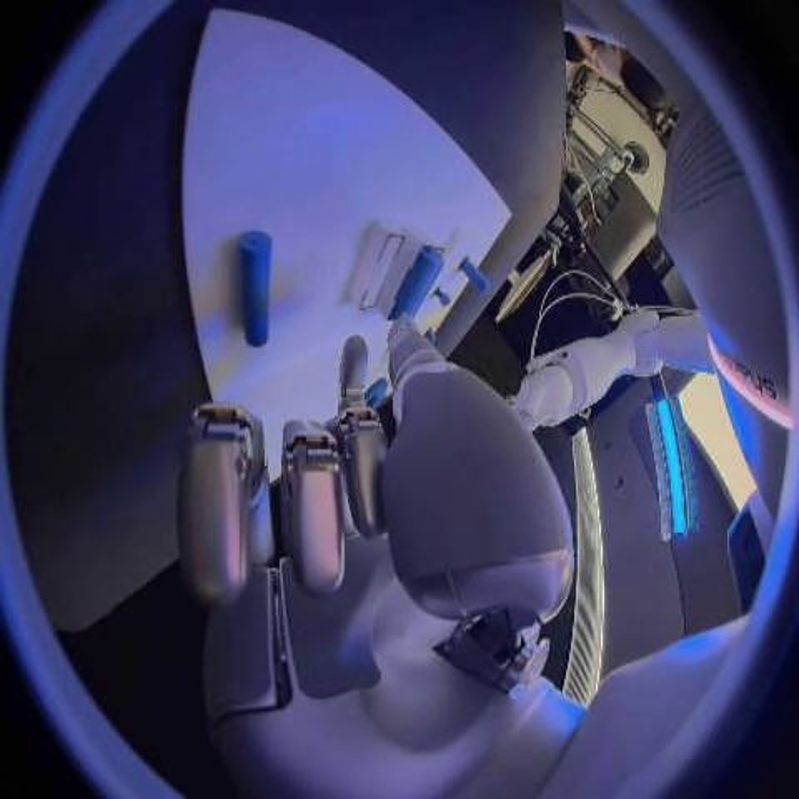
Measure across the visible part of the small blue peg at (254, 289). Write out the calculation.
Actual size ≈ 4.9 cm
Endpoints: (254, 232), (254, 347)
Size in pixels = 347 - 232 = 115 px
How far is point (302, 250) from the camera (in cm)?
10.7
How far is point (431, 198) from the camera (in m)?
0.147
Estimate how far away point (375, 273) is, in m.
0.151
